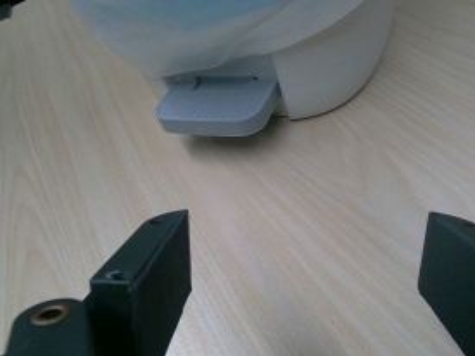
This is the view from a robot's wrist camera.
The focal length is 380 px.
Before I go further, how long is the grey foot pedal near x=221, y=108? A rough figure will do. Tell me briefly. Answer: Maybe 7 cm.
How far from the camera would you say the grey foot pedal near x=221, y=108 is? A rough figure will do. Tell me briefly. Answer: Estimated at 20 cm.
